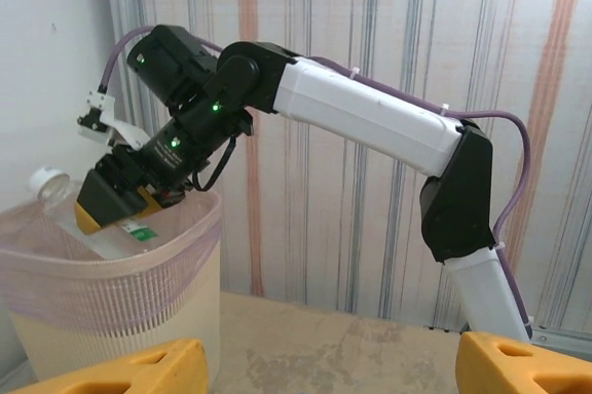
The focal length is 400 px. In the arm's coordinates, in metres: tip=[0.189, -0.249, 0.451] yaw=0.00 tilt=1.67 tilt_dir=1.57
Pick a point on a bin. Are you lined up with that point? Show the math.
Bin: pixel (83, 310)
Going straight down, the gripper lands: below the picture
Gap right in the picture ~ -0.257 m
Gap up in the picture ~ 0.279 m
Picture right, in the arm's axes = (cos(yaw), sin(yaw)) = (cos(0.00), sin(0.00)) = (1.000, 0.000)
Picture up, in the arm's axes = (-sin(yaw), cos(yaw)) = (0.000, 1.000)
Move = gap right * picture right + gap up * picture up = -0.257 * (1.000, 0.000) + 0.279 * (0.000, 1.000) = (-0.257, 0.279) m
Goal = tip + move = (0.189, -0.249) + (-0.257, 0.279) = (-0.068, 0.030) m
Length of the move = sqrt((-0.257)**2 + 0.279**2) = 0.379 m
Lined up (within 0.02 m)? 0.379 >= 0.02, so no
